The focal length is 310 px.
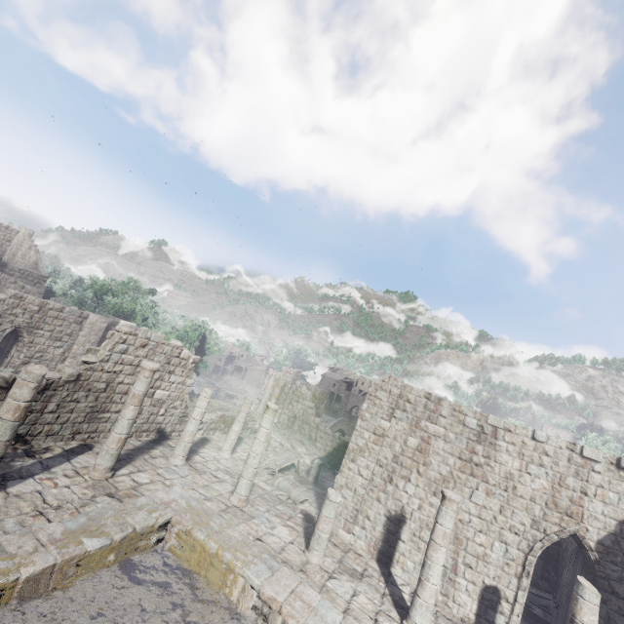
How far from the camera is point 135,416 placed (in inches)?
435

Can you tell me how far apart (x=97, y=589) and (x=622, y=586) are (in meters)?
14.8

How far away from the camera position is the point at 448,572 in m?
11.3

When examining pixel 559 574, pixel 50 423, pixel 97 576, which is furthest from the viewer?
pixel 559 574

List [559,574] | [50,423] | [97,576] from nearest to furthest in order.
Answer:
[97,576] → [50,423] → [559,574]

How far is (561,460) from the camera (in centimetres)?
1114

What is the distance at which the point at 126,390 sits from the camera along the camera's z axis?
13516 mm

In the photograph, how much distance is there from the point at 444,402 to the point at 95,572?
40.3 ft

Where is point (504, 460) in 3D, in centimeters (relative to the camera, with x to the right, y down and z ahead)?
(725, 560, 1175)

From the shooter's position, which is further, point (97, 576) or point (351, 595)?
point (351, 595)

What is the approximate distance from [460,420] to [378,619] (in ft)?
23.2

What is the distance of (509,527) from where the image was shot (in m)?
11.1

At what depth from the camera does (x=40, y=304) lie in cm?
2006

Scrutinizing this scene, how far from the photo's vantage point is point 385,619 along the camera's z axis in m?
9.09

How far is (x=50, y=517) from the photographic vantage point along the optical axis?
26.6ft

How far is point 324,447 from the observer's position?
23.7 meters

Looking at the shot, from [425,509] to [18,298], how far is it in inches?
977

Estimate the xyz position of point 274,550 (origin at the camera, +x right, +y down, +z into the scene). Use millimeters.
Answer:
(-1226, 7784, 10188)

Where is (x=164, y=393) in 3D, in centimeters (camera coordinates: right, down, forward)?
(-719, 396, 1519)

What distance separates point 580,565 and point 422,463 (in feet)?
18.8

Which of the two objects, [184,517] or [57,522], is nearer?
[57,522]

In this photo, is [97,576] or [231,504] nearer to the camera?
[97,576]

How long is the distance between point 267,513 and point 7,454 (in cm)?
897
